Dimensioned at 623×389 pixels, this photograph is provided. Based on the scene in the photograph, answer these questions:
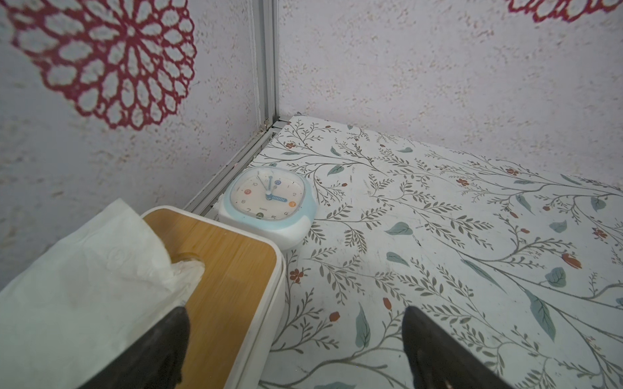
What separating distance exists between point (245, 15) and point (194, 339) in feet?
1.36

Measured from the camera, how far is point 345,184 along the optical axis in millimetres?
309

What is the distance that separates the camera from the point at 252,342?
0.12m

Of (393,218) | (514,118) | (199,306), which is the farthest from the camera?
(514,118)

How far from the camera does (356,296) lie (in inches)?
8.14

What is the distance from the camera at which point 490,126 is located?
38.1 cm

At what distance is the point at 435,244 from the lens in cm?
25.0

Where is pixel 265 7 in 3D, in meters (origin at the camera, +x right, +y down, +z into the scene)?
(-0.079, -0.298, 0.373)

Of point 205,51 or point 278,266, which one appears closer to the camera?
point 278,266

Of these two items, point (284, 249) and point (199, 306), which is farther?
point (284, 249)

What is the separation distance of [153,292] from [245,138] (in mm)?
323

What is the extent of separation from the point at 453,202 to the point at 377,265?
0.477 ft

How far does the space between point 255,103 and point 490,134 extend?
0.41 m

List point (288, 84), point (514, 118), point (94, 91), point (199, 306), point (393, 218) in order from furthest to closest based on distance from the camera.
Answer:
point (288, 84)
point (514, 118)
point (393, 218)
point (94, 91)
point (199, 306)

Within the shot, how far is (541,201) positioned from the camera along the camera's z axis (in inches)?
11.96

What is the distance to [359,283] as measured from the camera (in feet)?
0.71

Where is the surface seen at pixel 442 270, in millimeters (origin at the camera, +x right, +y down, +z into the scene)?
(128, 70, 229)

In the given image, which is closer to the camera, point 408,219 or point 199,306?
point 199,306

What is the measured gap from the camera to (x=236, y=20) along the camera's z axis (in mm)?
336

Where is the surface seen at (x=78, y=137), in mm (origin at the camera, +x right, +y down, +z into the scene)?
(-203, -47, 183)

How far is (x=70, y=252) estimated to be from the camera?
121 mm

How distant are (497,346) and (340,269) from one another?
132 millimetres

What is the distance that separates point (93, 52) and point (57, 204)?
0.411 feet
